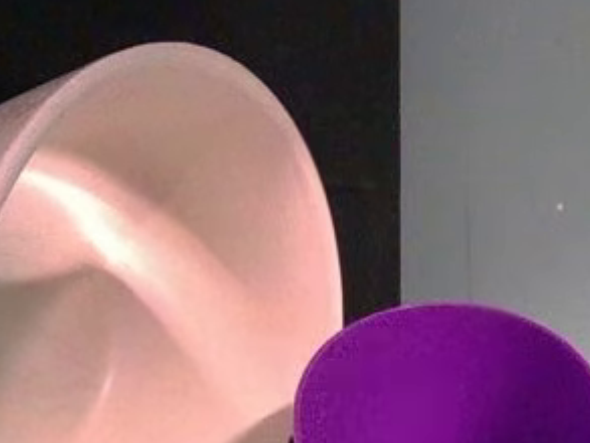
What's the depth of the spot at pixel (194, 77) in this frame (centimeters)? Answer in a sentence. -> The spot at pixel (194, 77) is at a depth of 18.3 centimeters.
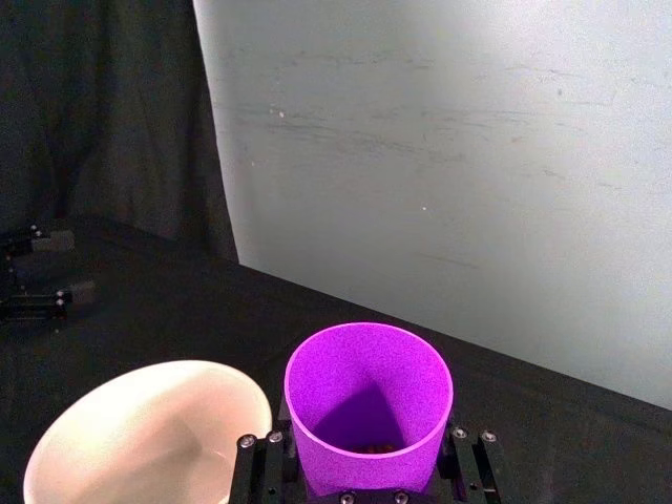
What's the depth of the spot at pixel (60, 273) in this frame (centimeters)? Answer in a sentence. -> The spot at pixel (60, 273) is at a depth of 58.3 centimeters.
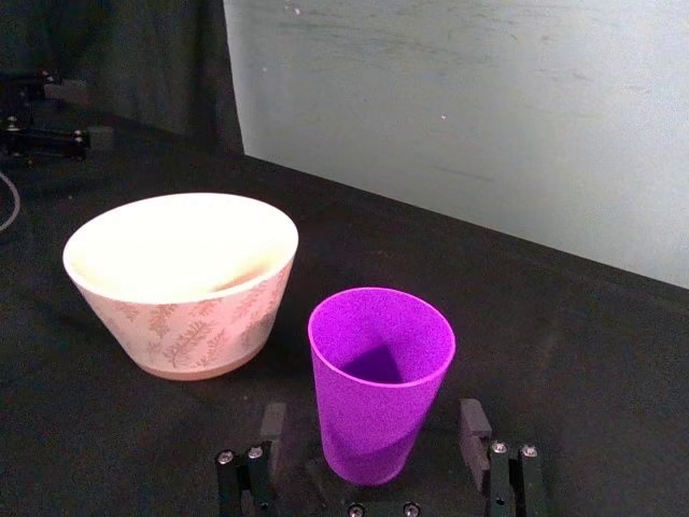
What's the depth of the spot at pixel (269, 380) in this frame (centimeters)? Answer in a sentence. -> The spot at pixel (269, 380) is at a depth of 26.9 centimeters.
